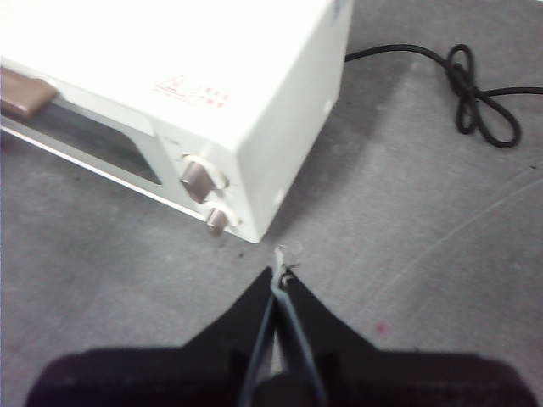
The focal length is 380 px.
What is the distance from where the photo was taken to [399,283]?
0.39 metres

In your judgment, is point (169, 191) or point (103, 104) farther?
point (169, 191)

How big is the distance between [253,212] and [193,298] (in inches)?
5.32

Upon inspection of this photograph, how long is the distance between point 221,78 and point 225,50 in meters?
0.02

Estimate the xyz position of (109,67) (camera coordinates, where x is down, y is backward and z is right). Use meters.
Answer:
(-0.087, -0.248, -0.109)

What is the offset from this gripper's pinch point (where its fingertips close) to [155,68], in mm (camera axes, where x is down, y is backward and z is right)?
(-112, -113, -79)

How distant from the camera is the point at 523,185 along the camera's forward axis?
16.89 inches

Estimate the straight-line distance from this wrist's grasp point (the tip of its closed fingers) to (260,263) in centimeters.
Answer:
27.1

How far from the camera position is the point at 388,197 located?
1.404 feet

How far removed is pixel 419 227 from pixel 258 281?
0.34 m

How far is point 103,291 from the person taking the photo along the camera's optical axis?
394 mm

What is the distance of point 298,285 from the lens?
0.11 meters

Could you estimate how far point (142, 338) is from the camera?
1.222 feet

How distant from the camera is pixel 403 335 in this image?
1.198 ft

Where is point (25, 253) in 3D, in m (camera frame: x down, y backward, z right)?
(0.056, -0.413, -0.271)

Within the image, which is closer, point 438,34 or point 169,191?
point 169,191

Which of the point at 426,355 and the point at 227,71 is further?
the point at 227,71

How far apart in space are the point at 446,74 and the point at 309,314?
0.49 m

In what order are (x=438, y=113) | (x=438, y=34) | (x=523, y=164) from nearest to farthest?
1. (x=523, y=164)
2. (x=438, y=113)
3. (x=438, y=34)

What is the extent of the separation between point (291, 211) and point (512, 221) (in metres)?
0.24

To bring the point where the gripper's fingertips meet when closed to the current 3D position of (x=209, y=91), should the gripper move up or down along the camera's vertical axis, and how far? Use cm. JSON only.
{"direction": "up", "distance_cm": 9.4}

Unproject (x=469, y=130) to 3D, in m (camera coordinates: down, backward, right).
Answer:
(-0.085, -0.450, 0.224)

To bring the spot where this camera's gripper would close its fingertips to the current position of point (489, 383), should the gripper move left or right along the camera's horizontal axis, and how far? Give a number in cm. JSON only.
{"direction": "right", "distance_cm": 3.0}

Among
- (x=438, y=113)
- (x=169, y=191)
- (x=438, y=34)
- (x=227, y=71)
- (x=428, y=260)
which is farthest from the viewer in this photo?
(x=438, y=34)

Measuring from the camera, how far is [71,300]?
390 mm

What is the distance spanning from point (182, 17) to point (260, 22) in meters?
0.05

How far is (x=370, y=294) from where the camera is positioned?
0.38 meters
